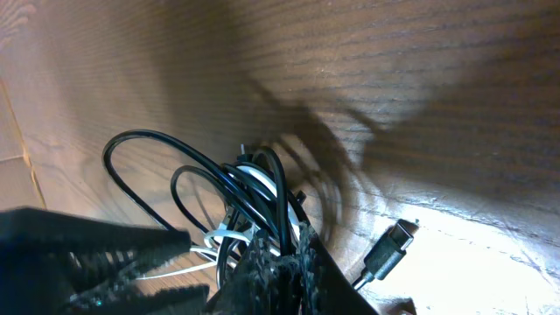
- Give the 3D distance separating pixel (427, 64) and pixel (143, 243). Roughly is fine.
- ~143 millimeters
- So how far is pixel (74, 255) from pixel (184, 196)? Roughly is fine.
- My estimate is 94 millimeters.
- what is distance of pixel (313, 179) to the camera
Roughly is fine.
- It's 128 millimeters away.
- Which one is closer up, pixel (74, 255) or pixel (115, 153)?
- I'd say pixel (74, 255).
